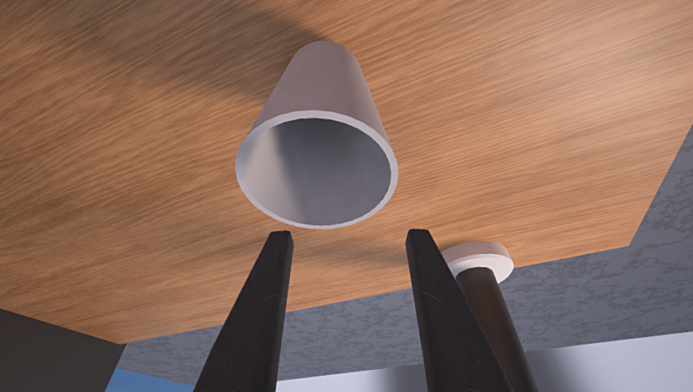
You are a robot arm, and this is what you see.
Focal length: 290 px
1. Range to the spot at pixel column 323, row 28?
Its depth is about 16.8 cm.
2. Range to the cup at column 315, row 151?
Its depth is about 18.0 cm.
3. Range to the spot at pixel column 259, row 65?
Its depth is about 18.3 cm.
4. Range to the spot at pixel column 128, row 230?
Its depth is about 30.6 cm.
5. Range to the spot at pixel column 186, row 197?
Its depth is about 27.0 cm.
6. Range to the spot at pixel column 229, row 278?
Its depth is about 38.5 cm.
